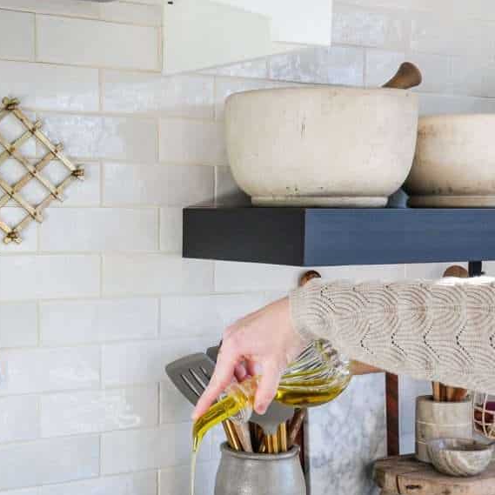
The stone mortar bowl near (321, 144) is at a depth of 1.97 metres.
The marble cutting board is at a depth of 2.32 metres.
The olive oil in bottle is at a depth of 1.93 metres.
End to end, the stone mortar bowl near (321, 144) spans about 0.23 metres.
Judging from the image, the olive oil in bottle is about 0.20 metres long.
